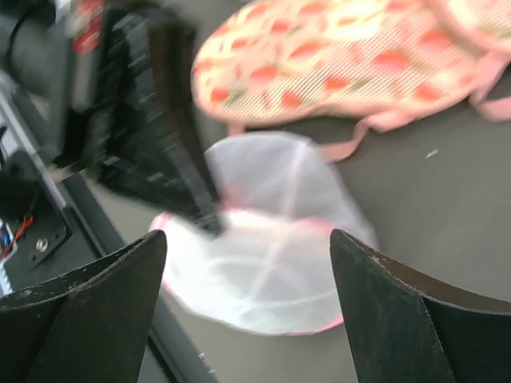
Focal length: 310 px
gap fingertips the laundry bag at column 259, row 278 = 7.7 centimeters.
